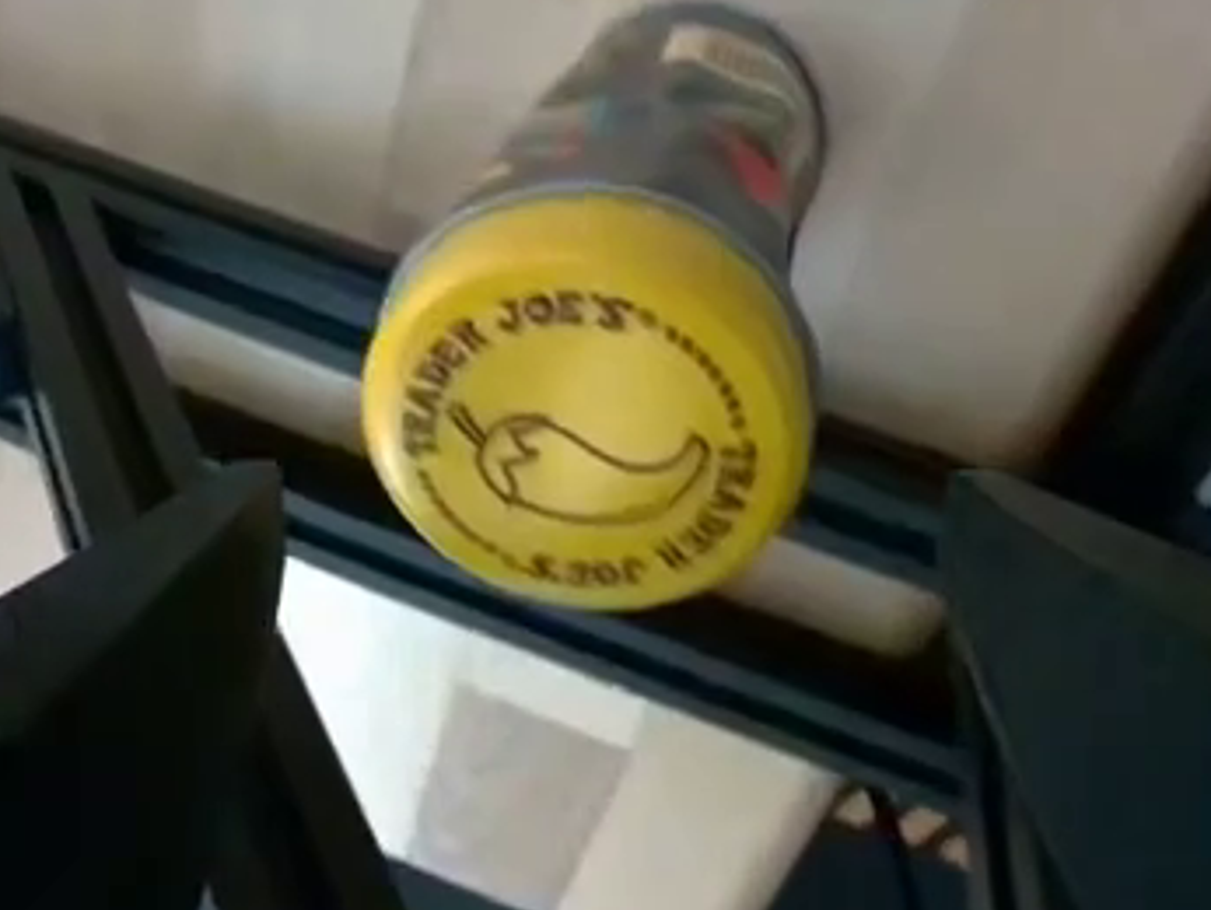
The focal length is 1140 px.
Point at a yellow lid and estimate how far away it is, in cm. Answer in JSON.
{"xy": [586, 365], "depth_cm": 11.6}
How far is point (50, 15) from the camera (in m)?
0.24
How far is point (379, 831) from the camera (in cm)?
33.7
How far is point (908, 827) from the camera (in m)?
0.28
